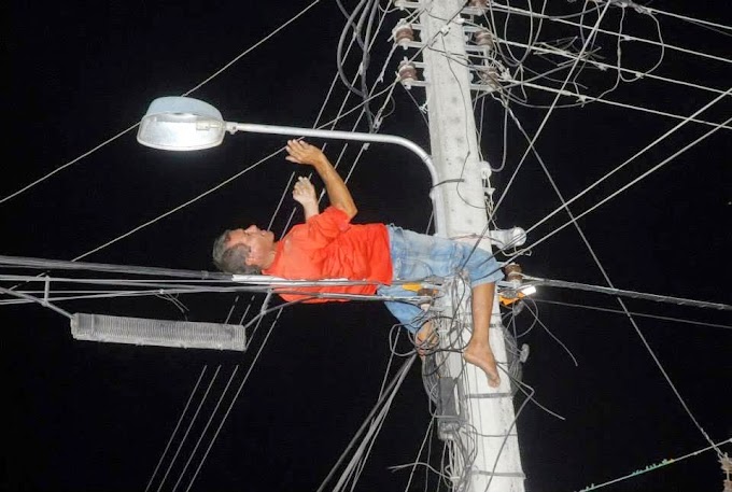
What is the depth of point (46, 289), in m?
8.227
